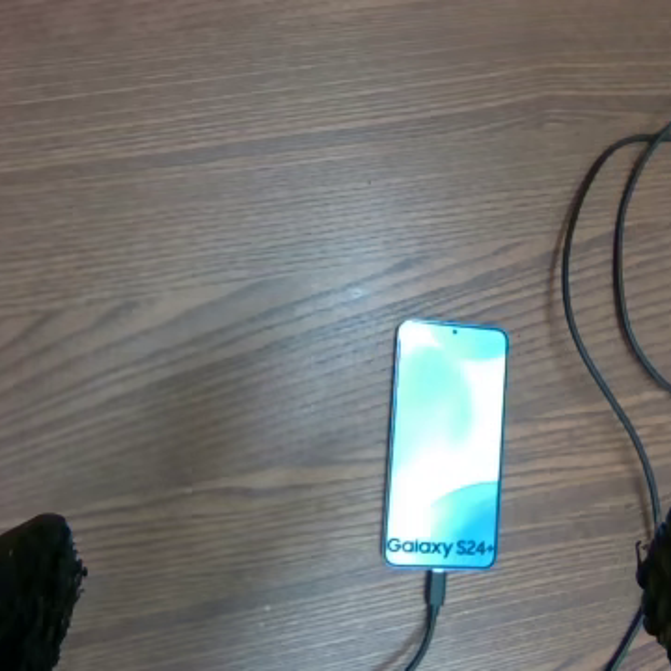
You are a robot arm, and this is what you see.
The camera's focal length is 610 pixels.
Question: Is it false that the phone sits right of the photo's centre?
Answer: no

Question: Should a centred tool travel away from or towards the left side of the frame to grab the phone?
Answer: away from

